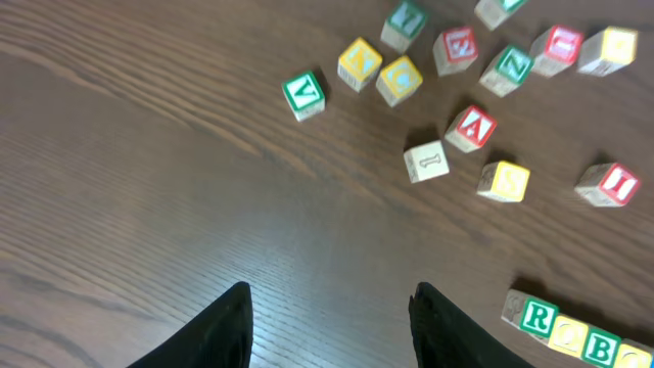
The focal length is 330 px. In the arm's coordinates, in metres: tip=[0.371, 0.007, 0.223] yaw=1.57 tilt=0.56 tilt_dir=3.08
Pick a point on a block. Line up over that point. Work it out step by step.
Block: at (607, 55)
Going straight down, the gripper lands at: (317, 242)
Gap right in the image ≈ 0.268 m
Gap up in the image ≈ 0.179 m
Image right, in the arm's axes = (cos(yaw), sin(yaw)) = (cos(1.57), sin(1.57)) = (0.001, 1.000)
Image up, in the arm's axes = (-sin(yaw), cos(yaw)) = (-1.000, 0.001)
Move = gap right * image right + gap up * image up = 0.268 * (0.001, 1.000) + 0.179 * (-1.000, 0.001) = (-0.179, 0.268) m
Goal = tip + move = (0.371, 0.007) + (-0.179, 0.268) = (0.192, 0.275) m
Distance to move = sqrt((-0.179)^2 + 0.268^2) = 0.322 m
Lined up already (within 0.02 m)? 0.322 >= 0.02, so no
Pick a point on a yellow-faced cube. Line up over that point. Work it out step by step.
Yellow-faced cube: at (401, 78)
Going straight down, the gripper lands at: (317, 242)
Gap right in the image ≈ 0.073 m
Gap up in the image ≈ 0.152 m
Image right, in the arm's axes = (cos(yaw), sin(yaw)) = (cos(1.57), sin(1.57)) = (0.001, 1.000)
Image up, in the arm's axes = (-sin(yaw), cos(yaw)) = (-1.000, 0.001)
Move = gap right * image right + gap up * image up = 0.073 * (0.001, 1.000) + 0.152 * (-1.000, 0.001) = (-0.152, 0.073) m
Goal = tip + move = (0.371, 0.007) + (-0.152, 0.073) = (0.219, 0.080) m
Distance to move = sqrt((-0.152)^2 + 0.073^2) = 0.169 m
Lined up already (within 0.02 m)? 0.169 >= 0.02, so no
